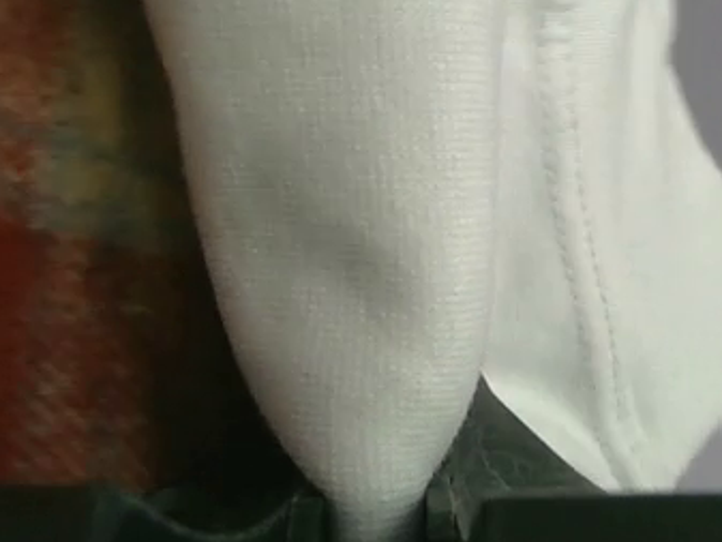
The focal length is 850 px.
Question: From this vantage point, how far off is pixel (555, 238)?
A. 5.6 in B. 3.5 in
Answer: A

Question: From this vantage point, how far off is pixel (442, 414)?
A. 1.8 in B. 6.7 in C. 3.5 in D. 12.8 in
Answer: C

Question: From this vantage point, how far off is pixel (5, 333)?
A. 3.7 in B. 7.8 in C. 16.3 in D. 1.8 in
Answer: A

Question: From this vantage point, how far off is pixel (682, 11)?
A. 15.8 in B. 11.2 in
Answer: B

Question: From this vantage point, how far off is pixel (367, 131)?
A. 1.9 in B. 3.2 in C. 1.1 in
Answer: B

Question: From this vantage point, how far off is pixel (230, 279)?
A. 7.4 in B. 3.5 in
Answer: B

